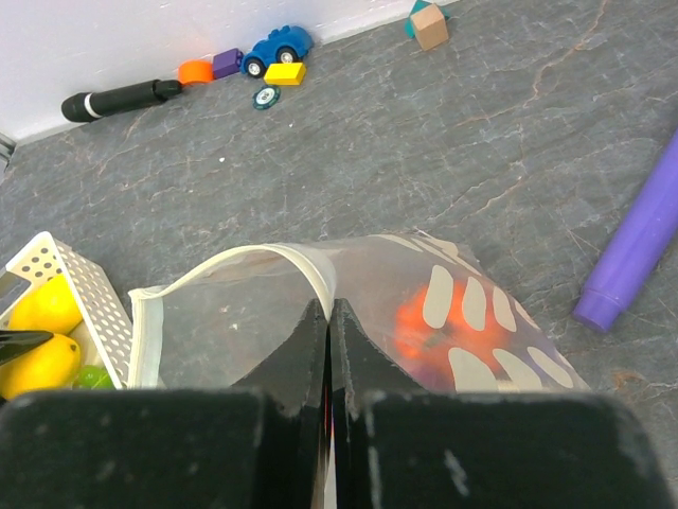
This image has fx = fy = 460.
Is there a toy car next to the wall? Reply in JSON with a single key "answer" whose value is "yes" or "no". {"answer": "yes"}
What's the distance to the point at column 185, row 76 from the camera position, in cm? approximately 64.8 centimetres
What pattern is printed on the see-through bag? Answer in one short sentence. It has pale, cream-coloured oval shapes printed on it.
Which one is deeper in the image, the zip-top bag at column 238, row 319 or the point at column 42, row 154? the point at column 42, row 154
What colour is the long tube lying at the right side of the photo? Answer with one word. Purple
